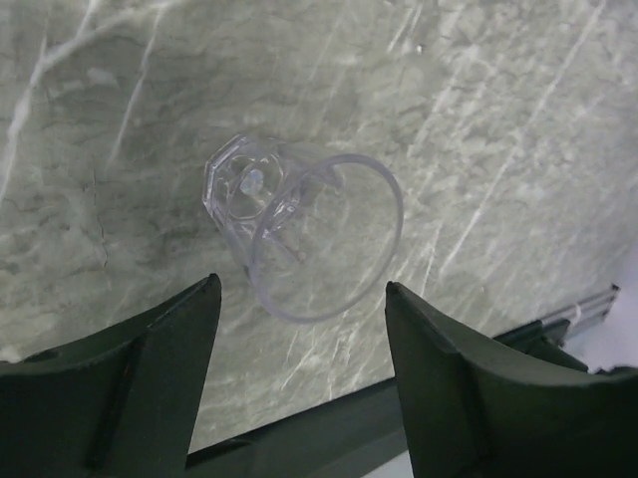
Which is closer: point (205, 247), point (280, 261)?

point (205, 247)

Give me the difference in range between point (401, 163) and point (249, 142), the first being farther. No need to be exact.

61 millimeters

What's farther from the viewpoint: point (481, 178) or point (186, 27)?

point (481, 178)

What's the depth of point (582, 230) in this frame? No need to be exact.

459 millimeters

